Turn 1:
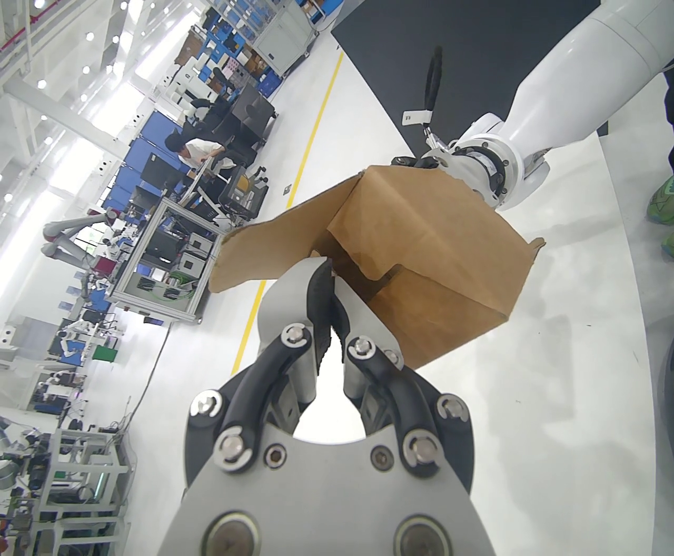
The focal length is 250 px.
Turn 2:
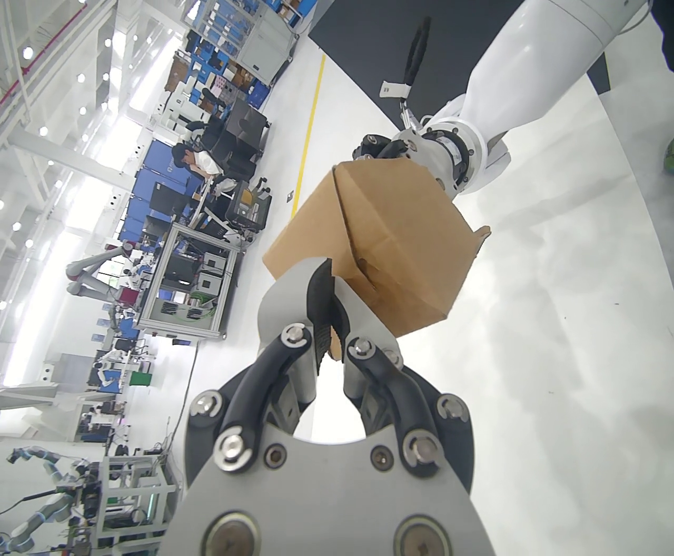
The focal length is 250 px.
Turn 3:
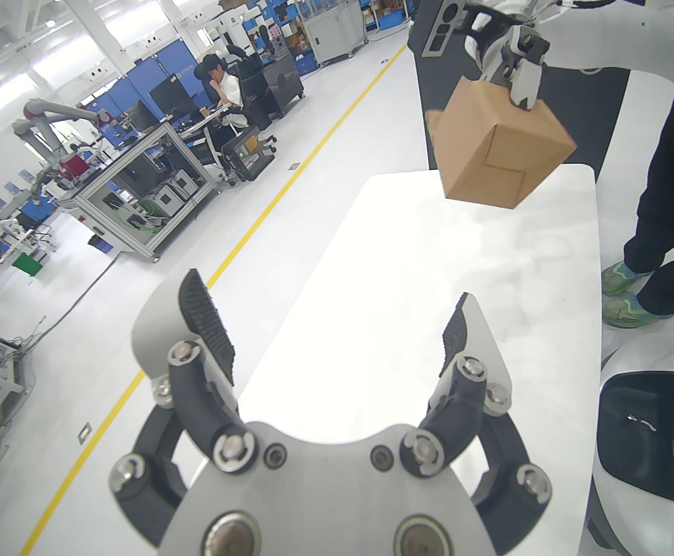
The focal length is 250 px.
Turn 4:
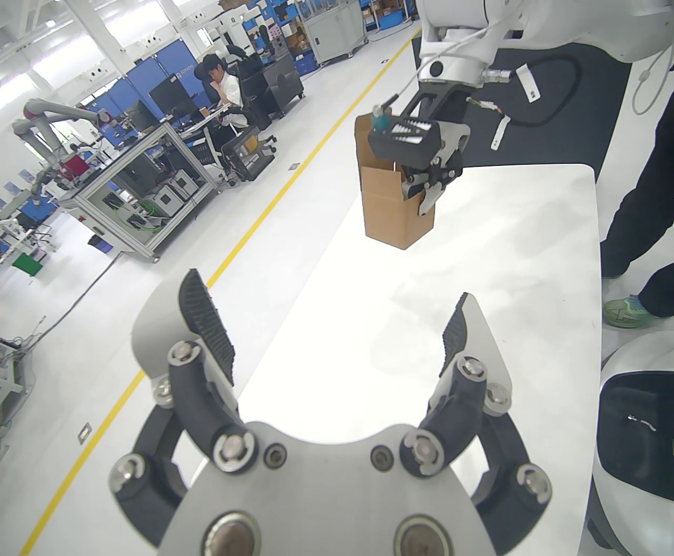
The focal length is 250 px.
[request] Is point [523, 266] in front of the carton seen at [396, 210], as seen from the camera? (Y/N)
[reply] N
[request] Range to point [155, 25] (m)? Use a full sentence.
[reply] The depth of point [155, 25] is 5.47 meters.
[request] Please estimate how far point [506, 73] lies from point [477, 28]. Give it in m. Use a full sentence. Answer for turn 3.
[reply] Going straight from point [506, 73] to point [477, 28] covers 0.09 meters.
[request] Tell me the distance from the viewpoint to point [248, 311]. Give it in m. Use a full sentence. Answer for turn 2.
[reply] From the lens, point [248, 311] is about 2.69 meters away.
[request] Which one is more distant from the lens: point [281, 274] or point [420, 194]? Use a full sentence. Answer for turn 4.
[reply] Ranking point [281, 274] and point [420, 194] by depth, the farther comes out as point [281, 274].
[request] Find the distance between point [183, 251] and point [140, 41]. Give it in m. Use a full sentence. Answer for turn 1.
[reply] In the real scene, point [183, 251] and point [140, 41] are separated by 7.10 meters, point to point.
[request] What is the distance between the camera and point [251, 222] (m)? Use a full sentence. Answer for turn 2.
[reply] Measured from the camera, point [251, 222] is 2.99 meters away.
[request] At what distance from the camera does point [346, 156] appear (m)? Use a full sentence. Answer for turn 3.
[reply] As far as I can tell, point [346, 156] is 2.41 meters from the camera.
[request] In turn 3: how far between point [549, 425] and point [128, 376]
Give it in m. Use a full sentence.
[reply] The direct distance between point [549, 425] and point [128, 376] works out to 2.38 meters.
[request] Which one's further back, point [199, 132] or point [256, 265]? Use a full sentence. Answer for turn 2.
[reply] Of the pair point [199, 132] and point [256, 265], the one farther out is point [199, 132].
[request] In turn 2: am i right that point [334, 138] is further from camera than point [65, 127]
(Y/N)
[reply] N
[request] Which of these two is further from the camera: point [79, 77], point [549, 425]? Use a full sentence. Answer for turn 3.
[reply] Depth comparison of point [79, 77] and point [549, 425]: the farther is point [79, 77].
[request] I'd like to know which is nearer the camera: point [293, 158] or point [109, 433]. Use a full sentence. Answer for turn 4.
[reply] Point [293, 158] and point [109, 433] differ in depth, and the closer of them is point [109, 433].
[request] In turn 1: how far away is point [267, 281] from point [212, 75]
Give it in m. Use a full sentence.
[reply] The vector from point [212, 75] to point [267, 281] has a length of 4.28 meters.
